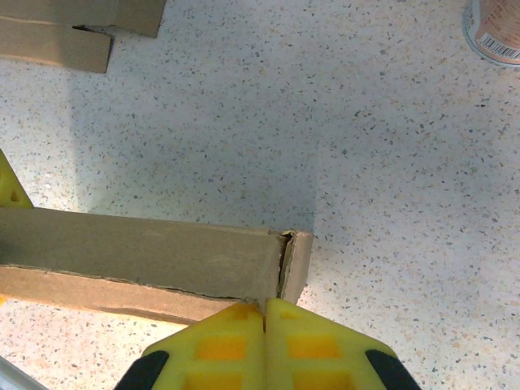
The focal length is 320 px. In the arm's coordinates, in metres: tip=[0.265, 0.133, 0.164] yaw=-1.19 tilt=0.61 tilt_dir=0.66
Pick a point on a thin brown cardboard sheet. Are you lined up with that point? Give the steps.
Thin brown cardboard sheet: at (71, 48)
Going straight down, the gripper lands at: (302, 270)
Error right in the picture ≈ -0.214 m
Error up in the picture ≈ 0.204 m
Picture right, in the arm's axes = (cos(yaw), sin(yaw)) = (cos(-1.19), sin(-1.19)) = (0.372, -0.928)
Picture up, in the arm's axes = (-sin(yaw), cos(yaw)) = (0.928, 0.372)
Move = error right × picture right + error up × picture up = -0.214 × (0.372, -0.928) + 0.204 × (0.928, 0.372) = (0.110, 0.274) m
Goal = tip + move = (0.265, 0.133) + (0.110, 0.274) = (0.375, 0.407) m
Distance to move = √(0.110² + 0.274²) = 0.295 m
Lined up (within 0.02 m)? 0.295 ≥ 0.02, so no
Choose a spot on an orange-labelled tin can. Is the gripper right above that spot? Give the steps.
Orange-labelled tin can: at (491, 20)
Going straight down, the gripper lands at: (302, 270)
Error right in the picture ≈ 0.128 m
Error up in the picture ≈ 0.161 m
Picture right, in the arm's axes = (cos(yaw), sin(yaw)) = (cos(-1.19), sin(-1.19)) = (0.372, -0.928)
Picture up, in the arm's axes = (-sin(yaw), cos(yaw)) = (0.928, 0.372)
Move = error right × picture right + error up × picture up = 0.128 × (0.372, -0.928) + 0.161 × (0.928, 0.372) = (0.197, -0.059) m
Goal = tip + move = (0.265, 0.133) + (0.197, -0.059) = (0.462, 0.074) m
Distance to move = √(0.197² + (-0.059)²) = 0.206 m
Lined up (within 0.02 m)? 0.206 ≥ 0.02, so no
